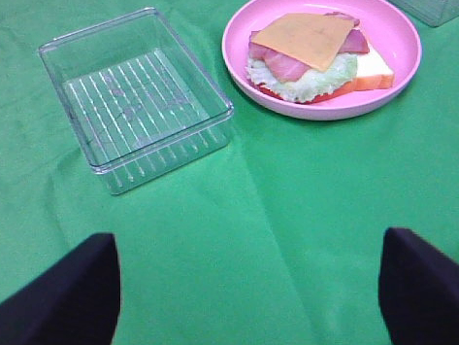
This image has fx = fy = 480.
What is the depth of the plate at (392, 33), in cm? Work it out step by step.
True size: about 20.7 cm
Edges: (222, 51), (421, 51)
Apparent size = 421 - 222 = 199 px
Depth = focal length * true size / apparent size = 480 * 20.7 / 199 = 49.9 cm
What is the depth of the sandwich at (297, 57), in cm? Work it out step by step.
True size: about 14.0 cm
Edges: (247, 59), (380, 56)
Apparent size = sqrt((380 - 247)^2 + (59 - 56)^2) = 133 px
Depth = focal length * true size / apparent size = 480 * 14.0 / 133 = 50.5 cm
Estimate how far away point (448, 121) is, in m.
0.47
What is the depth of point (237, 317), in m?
0.35
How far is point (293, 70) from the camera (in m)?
0.48
